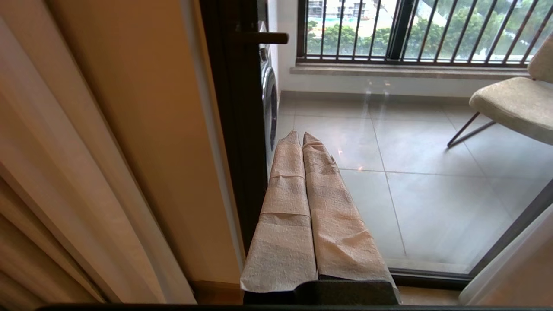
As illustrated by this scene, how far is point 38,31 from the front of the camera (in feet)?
1.317

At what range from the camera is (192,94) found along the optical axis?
1.727ft

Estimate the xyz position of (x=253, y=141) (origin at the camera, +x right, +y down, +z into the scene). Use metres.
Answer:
(-0.062, -0.057, 0.717)

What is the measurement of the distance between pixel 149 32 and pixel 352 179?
125.8 cm

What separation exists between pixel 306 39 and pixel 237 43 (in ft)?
4.883

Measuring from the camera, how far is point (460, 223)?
1.287 meters

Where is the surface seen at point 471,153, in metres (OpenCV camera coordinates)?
(1.088, -0.060, 1.567)

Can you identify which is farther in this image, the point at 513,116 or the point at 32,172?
the point at 513,116

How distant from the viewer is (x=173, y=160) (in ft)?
2.120

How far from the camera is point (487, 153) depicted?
156.2cm

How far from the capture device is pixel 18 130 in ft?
1.461

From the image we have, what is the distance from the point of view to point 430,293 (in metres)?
1.116

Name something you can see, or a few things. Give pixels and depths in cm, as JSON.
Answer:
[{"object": "dark door handle", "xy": [263, 38], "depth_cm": 47.5}]

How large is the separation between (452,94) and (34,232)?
85.54 inches

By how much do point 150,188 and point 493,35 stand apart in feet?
6.771

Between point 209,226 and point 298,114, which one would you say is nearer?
point 209,226

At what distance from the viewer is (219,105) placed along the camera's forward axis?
2.050ft

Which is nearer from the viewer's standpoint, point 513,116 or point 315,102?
point 513,116
